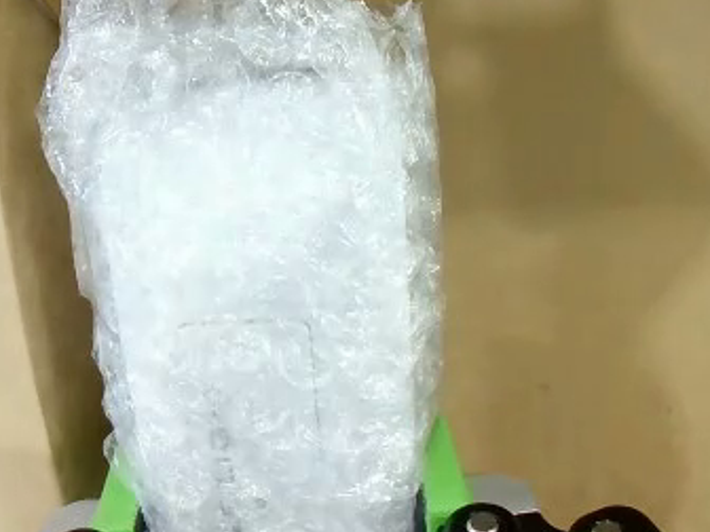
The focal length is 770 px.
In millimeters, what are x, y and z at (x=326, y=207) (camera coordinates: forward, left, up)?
(108, 4, 8)

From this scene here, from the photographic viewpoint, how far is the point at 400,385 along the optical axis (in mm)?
117

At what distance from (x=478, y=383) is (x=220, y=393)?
10.9 cm

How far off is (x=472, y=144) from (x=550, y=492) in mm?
103

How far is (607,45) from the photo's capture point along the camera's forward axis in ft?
0.59

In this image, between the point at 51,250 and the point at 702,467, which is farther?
the point at 702,467

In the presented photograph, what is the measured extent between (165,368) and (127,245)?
0.065 feet

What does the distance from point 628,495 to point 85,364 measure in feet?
0.52

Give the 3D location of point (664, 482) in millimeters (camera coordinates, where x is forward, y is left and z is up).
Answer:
(208, -92, -64)

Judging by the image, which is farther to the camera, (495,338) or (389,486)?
(495,338)

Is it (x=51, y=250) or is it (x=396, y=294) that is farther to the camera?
(x=51, y=250)

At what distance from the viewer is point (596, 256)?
0.636 ft

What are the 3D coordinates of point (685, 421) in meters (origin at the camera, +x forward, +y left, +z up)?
(0.203, -0.095, -0.044)

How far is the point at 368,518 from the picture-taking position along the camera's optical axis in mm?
122

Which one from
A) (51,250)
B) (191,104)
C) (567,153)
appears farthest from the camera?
(567,153)

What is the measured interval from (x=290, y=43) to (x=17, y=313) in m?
0.07

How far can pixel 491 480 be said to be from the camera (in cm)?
12.7

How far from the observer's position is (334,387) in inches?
4.53

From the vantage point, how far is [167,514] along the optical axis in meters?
0.12

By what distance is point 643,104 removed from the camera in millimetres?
182

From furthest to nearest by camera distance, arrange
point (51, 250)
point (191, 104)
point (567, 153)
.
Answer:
point (567, 153) > point (51, 250) > point (191, 104)

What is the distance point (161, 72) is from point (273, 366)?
0.151 ft

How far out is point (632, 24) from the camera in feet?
0.58
